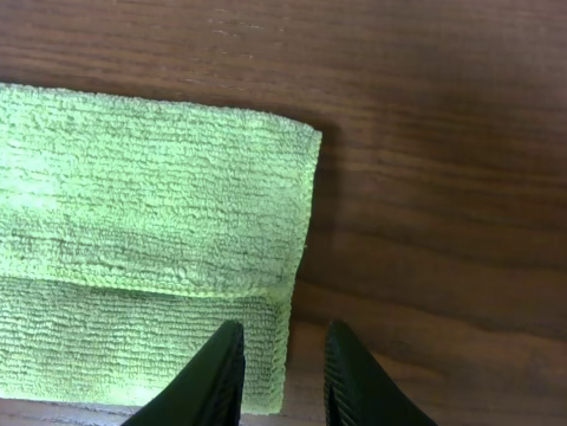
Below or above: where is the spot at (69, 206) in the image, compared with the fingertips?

above

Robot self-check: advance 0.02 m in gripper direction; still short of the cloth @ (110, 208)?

yes

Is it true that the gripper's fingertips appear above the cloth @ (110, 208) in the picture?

no

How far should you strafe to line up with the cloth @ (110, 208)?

left: 5.7 cm

